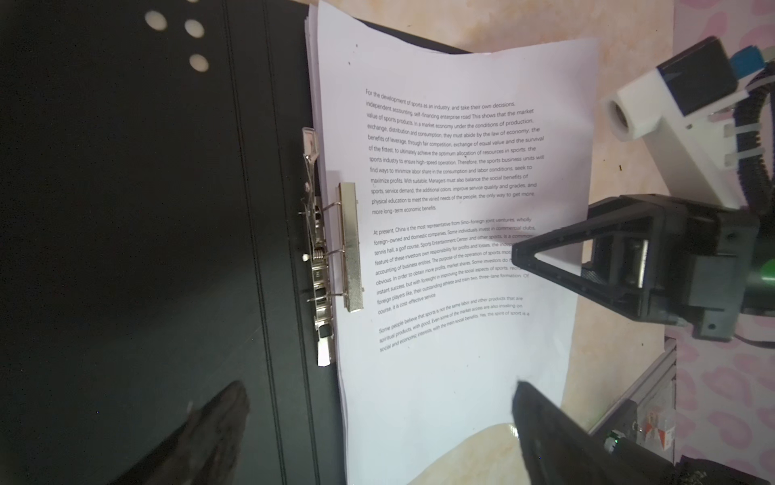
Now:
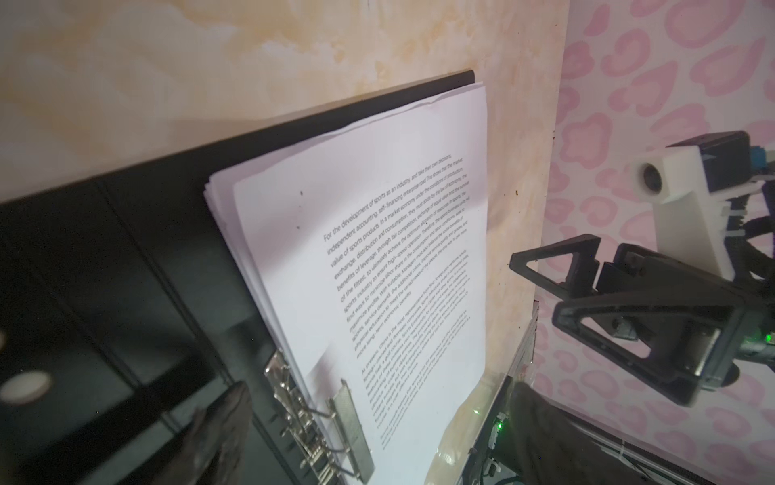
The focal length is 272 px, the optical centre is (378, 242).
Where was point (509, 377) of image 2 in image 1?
[630, 400]
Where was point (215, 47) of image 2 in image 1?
out of view
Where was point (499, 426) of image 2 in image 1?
[615, 441]
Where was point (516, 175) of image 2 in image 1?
[617, 150]
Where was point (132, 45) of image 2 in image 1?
out of view
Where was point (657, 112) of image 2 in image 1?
out of view
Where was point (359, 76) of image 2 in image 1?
[479, 18]
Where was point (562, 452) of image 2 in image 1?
on the gripper
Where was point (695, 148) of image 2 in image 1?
moved
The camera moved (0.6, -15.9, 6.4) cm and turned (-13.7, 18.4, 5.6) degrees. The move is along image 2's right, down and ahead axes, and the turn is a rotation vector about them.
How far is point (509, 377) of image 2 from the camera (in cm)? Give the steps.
In image 1: (630, 400)
Lens distortion: small, but non-square pixels can throw off triangulation
Estimated depth ≈ 51.5 cm
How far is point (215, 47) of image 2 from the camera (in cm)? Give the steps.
In image 1: out of view, so can't triangulate
Estimated depth ≈ 8.5 cm
